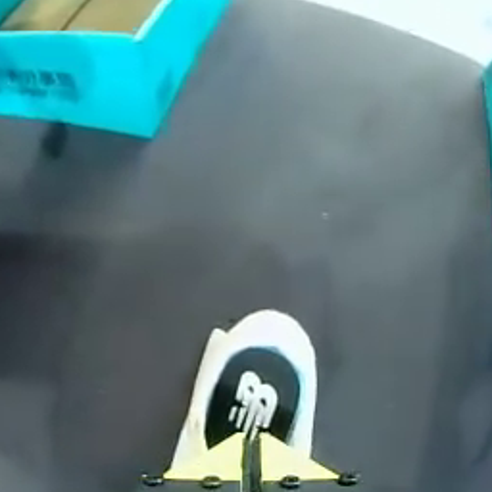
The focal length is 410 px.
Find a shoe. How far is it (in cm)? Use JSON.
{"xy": [256, 381], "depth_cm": 26.6}
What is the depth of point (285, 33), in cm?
47.6
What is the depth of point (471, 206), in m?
0.423
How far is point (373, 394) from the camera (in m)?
0.355
